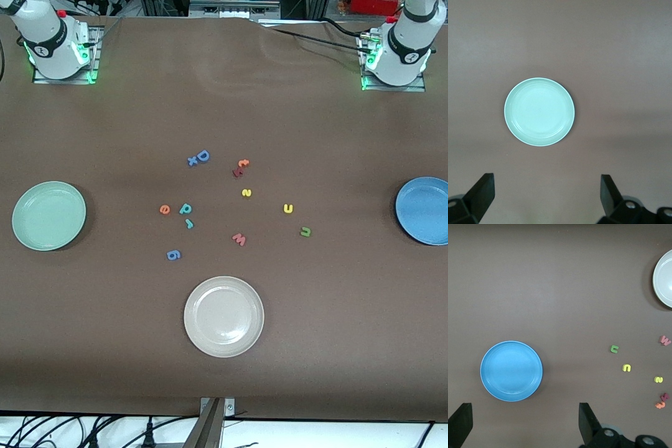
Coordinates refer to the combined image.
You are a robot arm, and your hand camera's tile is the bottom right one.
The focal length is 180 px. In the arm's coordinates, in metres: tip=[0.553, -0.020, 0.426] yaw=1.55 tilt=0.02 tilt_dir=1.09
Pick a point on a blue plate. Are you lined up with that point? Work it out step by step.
Blue plate: pixel (511, 371)
Going straight down, the gripper lands at: (531, 343)
Gap right in the image ~ -0.068 m
Gap up in the image ~ -0.087 m
Image right, in the arm's axes = (cos(yaw), sin(yaw)) = (cos(1.55), sin(1.55)) = (0.021, 1.000)
Image up, in the arm's axes = (-sin(yaw), cos(yaw)) = (-1.000, 0.021)
Move = gap right * image right + gap up * image up = -0.068 * (0.021, 1.000) + (-0.087) * (-1.000, 0.021) = (0.086, -0.070) m
New position = tip + move = (0.553, -0.020) + (0.086, -0.070) = (0.639, -0.090) m
Length of the move = sqrt(0.086**2 + (-0.070)**2) = 0.111 m
Lined up (within 0.02 m)? 0.111 >= 0.02, so no
